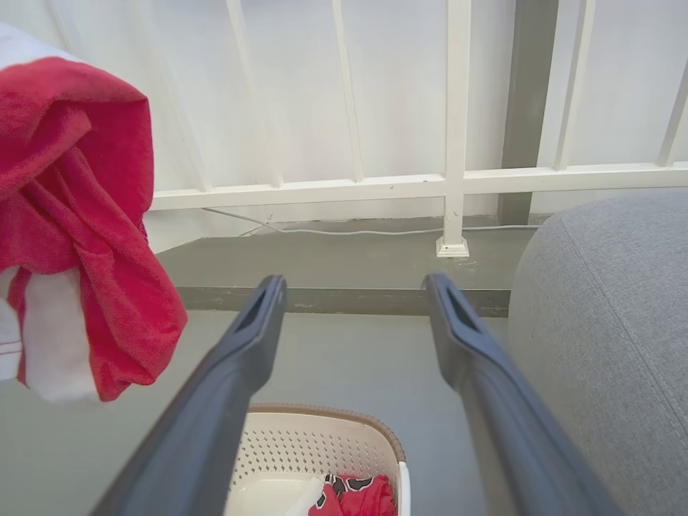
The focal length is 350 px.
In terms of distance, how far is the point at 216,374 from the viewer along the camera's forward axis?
0.073 m

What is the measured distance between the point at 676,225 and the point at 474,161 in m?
0.623

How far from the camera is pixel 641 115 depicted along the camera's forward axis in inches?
30.10

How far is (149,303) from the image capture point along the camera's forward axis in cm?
16.6

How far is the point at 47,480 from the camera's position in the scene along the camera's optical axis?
55.1cm

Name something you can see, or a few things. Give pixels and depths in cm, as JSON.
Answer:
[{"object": "hanging garment", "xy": [29, 208], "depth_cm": 13.6}, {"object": "seat", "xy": [673, 323], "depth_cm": 25.1}, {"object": "basket", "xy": [314, 445], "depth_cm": 46.7}]

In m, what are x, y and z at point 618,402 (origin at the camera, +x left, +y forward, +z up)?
(-0.197, 0.246, -0.104)

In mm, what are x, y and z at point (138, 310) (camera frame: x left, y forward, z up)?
(95, 162, -25)

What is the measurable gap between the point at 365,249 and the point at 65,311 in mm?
735

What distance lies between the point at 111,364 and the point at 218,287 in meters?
0.684

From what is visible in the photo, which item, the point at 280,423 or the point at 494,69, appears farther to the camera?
the point at 494,69

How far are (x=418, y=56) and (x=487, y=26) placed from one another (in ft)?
0.509

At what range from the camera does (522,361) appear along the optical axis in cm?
43.0

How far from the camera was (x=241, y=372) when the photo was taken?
0.257ft

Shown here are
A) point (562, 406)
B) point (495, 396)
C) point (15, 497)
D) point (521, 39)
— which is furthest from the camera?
point (521, 39)

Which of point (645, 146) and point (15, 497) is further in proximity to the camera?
point (645, 146)

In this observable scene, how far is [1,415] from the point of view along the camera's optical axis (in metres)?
0.669

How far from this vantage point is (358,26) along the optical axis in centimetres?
79.6
